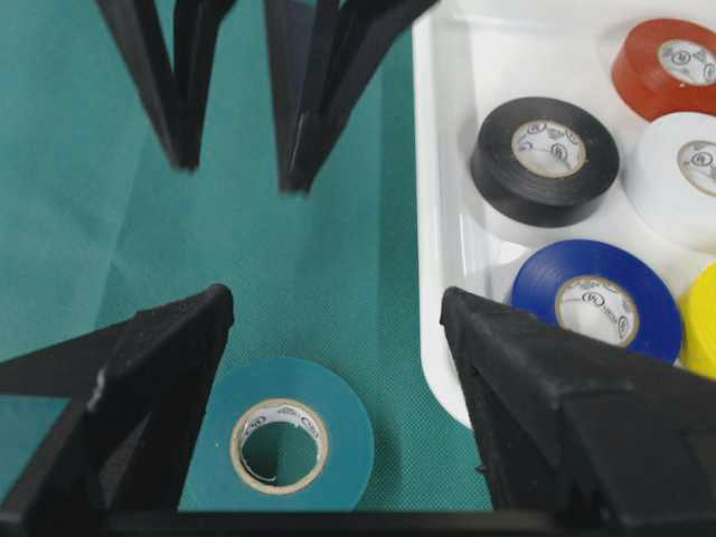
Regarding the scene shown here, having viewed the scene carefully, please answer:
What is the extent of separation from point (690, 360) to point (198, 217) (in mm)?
234

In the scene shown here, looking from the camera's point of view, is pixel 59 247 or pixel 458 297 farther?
pixel 59 247

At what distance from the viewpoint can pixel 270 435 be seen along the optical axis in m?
0.293

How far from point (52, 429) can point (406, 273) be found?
0.266 m

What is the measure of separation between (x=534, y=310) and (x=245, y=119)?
0.590 ft

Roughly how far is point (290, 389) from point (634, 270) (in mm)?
163

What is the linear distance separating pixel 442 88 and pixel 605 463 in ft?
1.110

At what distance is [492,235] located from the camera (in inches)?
13.87

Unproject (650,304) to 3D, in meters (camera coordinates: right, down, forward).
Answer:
(0.130, 0.011, 0.317)

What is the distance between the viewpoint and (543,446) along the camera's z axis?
0.329ft

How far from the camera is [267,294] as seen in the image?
327 millimetres

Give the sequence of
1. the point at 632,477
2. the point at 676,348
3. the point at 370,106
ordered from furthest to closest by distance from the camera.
the point at 370,106
the point at 676,348
the point at 632,477

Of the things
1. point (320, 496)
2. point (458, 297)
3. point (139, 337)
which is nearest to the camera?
point (139, 337)

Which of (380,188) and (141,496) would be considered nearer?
(141,496)

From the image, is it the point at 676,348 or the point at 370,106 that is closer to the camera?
the point at 676,348

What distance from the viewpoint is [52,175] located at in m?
0.353

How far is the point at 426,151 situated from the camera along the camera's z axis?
32.3 centimetres

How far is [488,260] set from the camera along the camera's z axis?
345 mm

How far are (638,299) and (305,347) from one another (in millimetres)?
147

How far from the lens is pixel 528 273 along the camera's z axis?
0.320 meters

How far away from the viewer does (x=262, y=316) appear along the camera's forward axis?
322 millimetres

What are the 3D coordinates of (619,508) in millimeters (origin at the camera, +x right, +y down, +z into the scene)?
(29, 25, 78)

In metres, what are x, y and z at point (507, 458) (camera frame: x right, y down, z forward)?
(0.026, 0.030, 0.122)
